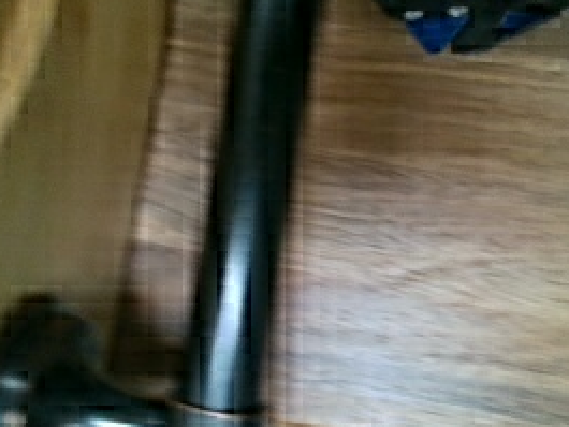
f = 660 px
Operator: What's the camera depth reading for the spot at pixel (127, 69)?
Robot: 204 mm.
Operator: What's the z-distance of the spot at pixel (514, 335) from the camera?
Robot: 213 mm.
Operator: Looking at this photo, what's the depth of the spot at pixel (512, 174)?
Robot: 217 mm.
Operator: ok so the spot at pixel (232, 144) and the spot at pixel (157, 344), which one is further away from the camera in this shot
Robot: The spot at pixel (157, 344).
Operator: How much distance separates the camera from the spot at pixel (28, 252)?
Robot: 160 mm.
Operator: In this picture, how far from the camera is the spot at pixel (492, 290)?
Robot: 215 mm.
